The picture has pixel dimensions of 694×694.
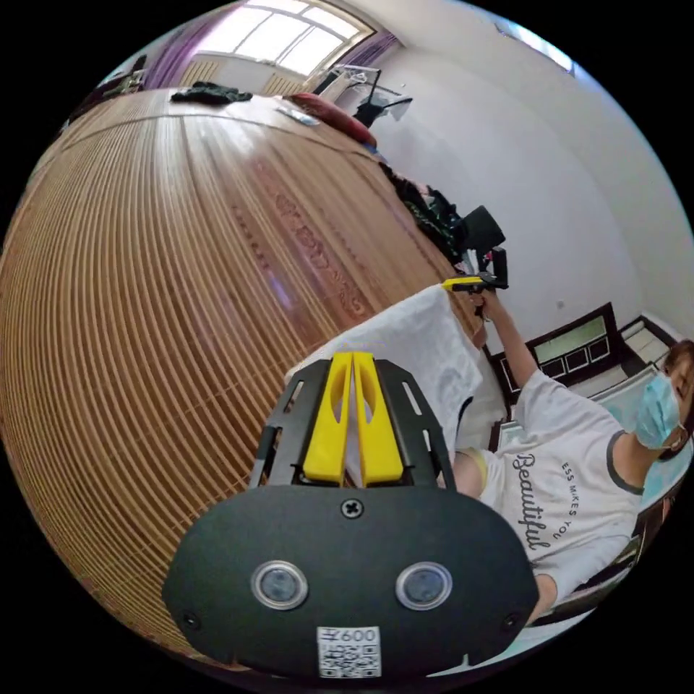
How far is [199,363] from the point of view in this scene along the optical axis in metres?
0.21

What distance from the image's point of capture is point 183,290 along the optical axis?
0.701 ft

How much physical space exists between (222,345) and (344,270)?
32.1 centimetres

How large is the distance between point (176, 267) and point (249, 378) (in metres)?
0.20

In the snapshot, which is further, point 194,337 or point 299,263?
point 299,263

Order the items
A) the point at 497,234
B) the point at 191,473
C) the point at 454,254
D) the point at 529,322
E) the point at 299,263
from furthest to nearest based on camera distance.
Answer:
the point at 529,322 → the point at 497,234 → the point at 454,254 → the point at 299,263 → the point at 191,473

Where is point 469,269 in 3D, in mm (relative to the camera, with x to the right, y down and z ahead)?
(730, -523, 1085)

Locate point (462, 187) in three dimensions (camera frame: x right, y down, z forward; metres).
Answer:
(2.068, -3.106, 2.736)

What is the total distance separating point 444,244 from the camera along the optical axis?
1.05 meters

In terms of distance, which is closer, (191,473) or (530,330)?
(191,473)

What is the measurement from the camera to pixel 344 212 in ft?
1.85

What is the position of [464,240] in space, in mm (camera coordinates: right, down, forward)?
(740, -744, 1106)

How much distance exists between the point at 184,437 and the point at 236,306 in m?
0.19

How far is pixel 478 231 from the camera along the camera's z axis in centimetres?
237.0

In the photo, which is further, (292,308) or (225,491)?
(292,308)

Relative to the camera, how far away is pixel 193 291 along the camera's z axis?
0.22 m

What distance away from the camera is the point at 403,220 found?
0.87 metres

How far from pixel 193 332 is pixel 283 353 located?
0.13m

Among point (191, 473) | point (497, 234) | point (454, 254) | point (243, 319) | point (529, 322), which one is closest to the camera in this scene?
point (191, 473)

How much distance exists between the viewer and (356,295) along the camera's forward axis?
44.6 centimetres

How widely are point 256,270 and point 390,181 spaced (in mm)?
1304

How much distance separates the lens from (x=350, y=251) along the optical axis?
50.1 centimetres

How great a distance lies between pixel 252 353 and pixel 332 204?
1.799 feet
